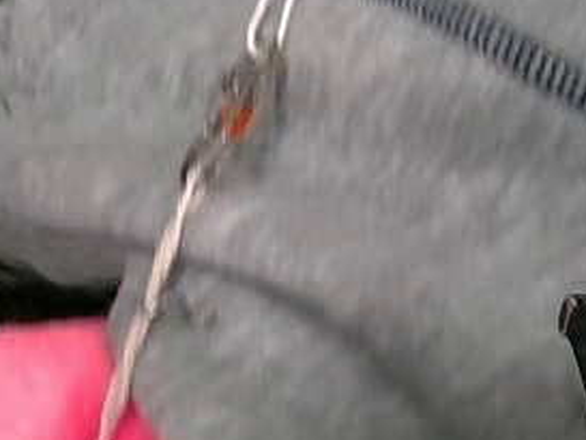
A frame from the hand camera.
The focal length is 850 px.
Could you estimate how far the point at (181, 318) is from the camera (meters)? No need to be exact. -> About 0.13 meters from the camera.
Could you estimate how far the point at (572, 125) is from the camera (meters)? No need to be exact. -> About 0.12 meters from the camera.
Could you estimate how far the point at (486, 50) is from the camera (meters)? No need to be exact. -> About 0.13 meters from the camera.
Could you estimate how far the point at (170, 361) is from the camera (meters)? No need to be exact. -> About 0.13 meters from the camera.
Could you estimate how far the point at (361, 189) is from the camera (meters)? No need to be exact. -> About 0.13 meters from the camera.
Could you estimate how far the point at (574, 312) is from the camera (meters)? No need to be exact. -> About 0.10 meters from the camera.
